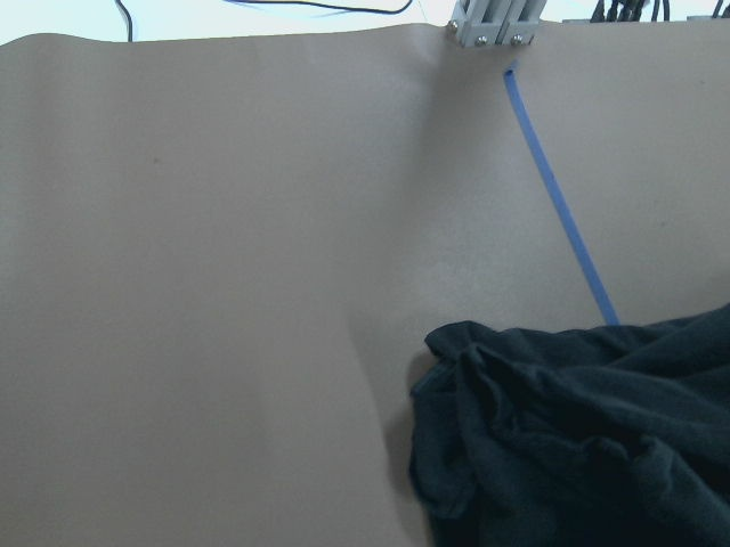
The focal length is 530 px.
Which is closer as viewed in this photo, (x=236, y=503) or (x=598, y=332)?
(x=236, y=503)

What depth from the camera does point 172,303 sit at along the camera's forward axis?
1.054ft

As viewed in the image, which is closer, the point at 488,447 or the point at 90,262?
the point at 488,447

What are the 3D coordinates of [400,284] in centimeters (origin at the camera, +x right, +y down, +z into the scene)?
(2.3, 0.5, 34.6)

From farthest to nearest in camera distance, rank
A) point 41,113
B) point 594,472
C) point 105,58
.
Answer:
point 105,58 > point 41,113 > point 594,472

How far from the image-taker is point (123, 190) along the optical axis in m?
0.35

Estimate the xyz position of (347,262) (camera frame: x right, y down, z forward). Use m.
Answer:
(-0.012, -0.009, 0.348)

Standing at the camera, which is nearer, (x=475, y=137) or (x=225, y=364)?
(x=225, y=364)

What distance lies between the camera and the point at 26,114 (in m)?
0.37

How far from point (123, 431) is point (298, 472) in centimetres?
9.7

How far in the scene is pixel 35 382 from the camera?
0.29 m

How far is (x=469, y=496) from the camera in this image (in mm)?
270

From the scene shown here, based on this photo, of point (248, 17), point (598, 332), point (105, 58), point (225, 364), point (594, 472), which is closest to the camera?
point (594, 472)

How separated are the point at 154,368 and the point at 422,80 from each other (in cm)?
29.6

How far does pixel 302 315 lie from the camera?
32.8 cm

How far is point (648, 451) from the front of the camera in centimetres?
23.3

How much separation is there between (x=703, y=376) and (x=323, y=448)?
0.755 ft

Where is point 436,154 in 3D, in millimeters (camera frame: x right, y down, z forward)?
(53, -91, 396)

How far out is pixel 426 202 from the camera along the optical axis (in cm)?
37.6

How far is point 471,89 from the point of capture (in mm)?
429

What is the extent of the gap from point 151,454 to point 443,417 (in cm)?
15.8

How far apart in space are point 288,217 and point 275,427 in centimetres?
13.9

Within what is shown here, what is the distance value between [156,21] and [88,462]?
47.8cm
